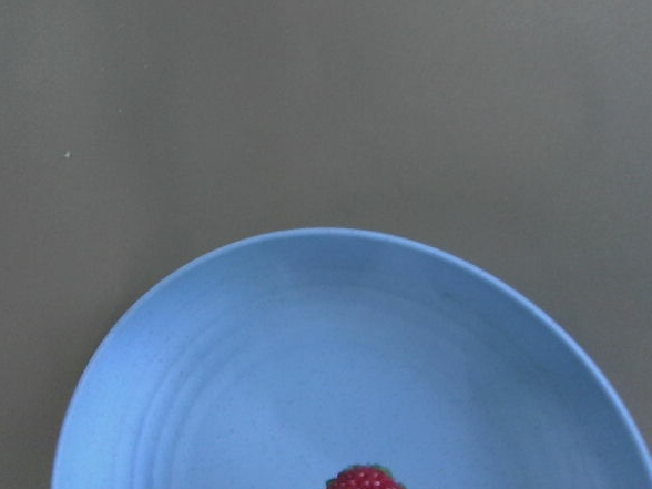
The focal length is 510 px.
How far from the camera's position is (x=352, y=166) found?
21.6 cm

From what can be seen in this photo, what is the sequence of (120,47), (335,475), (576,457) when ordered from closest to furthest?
1. (576,457)
2. (335,475)
3. (120,47)

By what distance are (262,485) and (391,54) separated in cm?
18.8

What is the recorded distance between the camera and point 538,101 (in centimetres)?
20.0

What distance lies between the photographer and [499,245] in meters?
0.20

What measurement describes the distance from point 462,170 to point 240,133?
0.322 ft

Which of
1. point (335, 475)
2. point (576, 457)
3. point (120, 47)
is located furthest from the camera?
point (120, 47)

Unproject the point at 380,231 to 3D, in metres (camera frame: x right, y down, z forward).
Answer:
(0.023, -0.005, 0.211)

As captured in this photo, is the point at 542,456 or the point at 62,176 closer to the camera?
the point at 542,456

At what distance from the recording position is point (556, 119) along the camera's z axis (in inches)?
7.81

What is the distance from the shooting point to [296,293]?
0.20 m

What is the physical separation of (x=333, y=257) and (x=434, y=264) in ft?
0.12

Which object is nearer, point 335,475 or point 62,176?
point 335,475

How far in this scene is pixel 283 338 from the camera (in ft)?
0.69

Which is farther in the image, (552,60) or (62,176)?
(62,176)

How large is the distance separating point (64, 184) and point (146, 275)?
0.06 metres

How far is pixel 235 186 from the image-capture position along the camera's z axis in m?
0.23

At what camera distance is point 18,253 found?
254 millimetres

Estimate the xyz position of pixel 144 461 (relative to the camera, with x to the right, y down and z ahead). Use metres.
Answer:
(-0.078, 0.093, 0.219)

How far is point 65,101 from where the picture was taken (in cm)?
25.2

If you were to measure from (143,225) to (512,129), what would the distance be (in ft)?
0.55

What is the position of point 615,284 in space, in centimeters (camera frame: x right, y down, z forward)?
(10.7, 1.5, 19.0)

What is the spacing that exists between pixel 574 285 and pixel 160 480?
188mm
